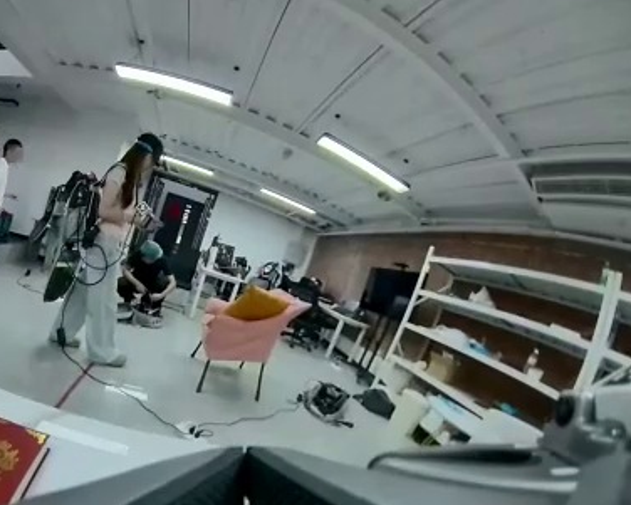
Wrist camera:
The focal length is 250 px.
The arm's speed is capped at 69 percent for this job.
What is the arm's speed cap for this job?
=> 69 percent
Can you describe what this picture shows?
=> A tilted, wide-angle view of a workshop-like room with a pink armchair holding an orange cushion, white shelves on the right, and a few people on the left, one standing with gear and cables and one crouching.
distance from camera to point <420, 344>?
=> 3.29 meters.
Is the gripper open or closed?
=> It looks closed.
Point <239, 378> and the pink chair at <250, 333>: distance?
=> 0.65 meters.
